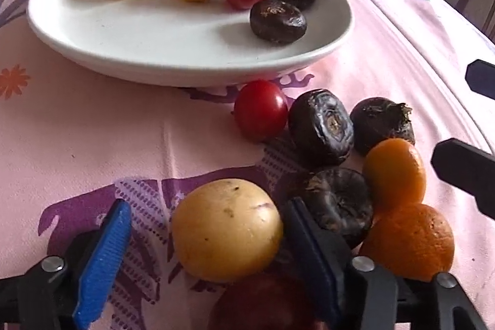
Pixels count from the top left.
**Question:** Would tapping the white plate at <161, 51> from the left move it closer to the middle of the image?
**Answer:** yes

**Question:** Rebuilding this photo as paper cutout layers, should the pale yellow fruit at <227, 230> be placed in front of the chestnut?
**Answer:** yes

**Question:** Suppose the white plate at <161, 51> and a cup placed at the exact middle of the image trade positions. Which way does the white plate at <161, 51> travel, right or left?
**Answer:** right

**Question:** Would the red fruit at <260, 109> lead if the pale yellow fruit at <227, 230> and the red fruit at <260, 109> got reeled in toward the camera together?
**Answer:** no

**Question:** If they were matching objects, which would take up more pixels in this wrist-camera shot, the chestnut or the large dark-red fruit at <260, 328>?
**Answer:** the large dark-red fruit

